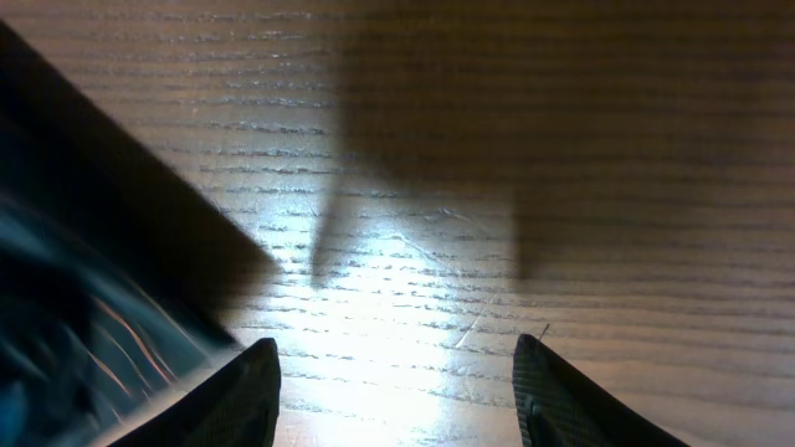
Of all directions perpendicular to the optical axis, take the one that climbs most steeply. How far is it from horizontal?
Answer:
22°
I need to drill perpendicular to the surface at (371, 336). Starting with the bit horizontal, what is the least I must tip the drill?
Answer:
90°
